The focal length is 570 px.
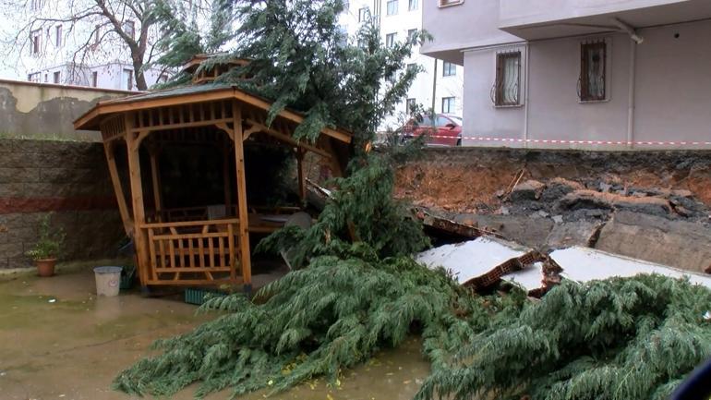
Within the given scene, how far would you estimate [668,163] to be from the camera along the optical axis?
9.84m

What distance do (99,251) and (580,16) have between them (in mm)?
10093

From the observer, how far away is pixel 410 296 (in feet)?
17.8

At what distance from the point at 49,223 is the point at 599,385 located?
9.24 m

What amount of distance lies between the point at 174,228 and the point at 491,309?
4.89 m

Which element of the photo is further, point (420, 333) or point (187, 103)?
point (187, 103)

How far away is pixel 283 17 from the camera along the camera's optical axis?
7672 mm

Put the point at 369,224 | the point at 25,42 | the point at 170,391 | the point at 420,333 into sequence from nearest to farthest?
the point at 170,391, the point at 420,333, the point at 369,224, the point at 25,42

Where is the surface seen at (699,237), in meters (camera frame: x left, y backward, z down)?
(-4.33, -7.15, 0.48)

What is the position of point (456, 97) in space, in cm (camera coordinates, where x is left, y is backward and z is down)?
(-676, -3803, -686)

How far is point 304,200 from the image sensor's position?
1159 cm

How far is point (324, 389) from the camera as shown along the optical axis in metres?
4.71

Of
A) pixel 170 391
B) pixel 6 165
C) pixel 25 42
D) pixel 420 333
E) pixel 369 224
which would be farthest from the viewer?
pixel 25 42

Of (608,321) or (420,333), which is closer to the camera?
(608,321)

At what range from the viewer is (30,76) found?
31984 millimetres

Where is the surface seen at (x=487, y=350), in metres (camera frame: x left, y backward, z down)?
(-0.82, -3.53, 0.94)

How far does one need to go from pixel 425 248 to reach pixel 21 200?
6671 mm

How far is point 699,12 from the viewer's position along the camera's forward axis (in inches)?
407

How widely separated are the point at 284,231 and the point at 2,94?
292 inches

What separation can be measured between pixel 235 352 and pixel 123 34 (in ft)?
53.1

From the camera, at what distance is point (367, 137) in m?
7.90

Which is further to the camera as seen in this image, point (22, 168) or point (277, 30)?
point (22, 168)

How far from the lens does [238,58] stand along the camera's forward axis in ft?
27.1
